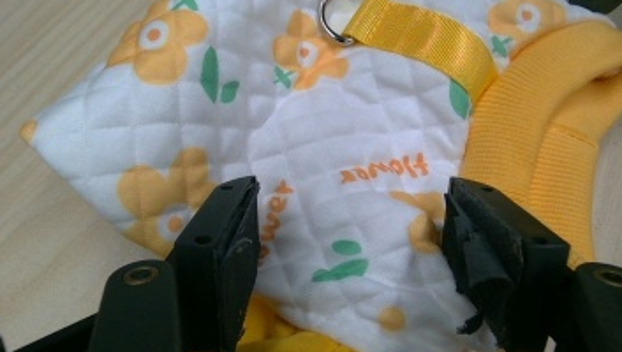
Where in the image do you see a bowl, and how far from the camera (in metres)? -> No bowl in view, so I can't say.
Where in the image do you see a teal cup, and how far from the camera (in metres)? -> I don't see a teal cup.
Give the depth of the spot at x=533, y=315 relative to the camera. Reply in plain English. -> Depth: 0.067 m.
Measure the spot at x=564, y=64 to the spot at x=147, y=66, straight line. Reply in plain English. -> ~0.114 m
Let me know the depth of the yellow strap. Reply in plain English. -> I'd say 0.109 m.
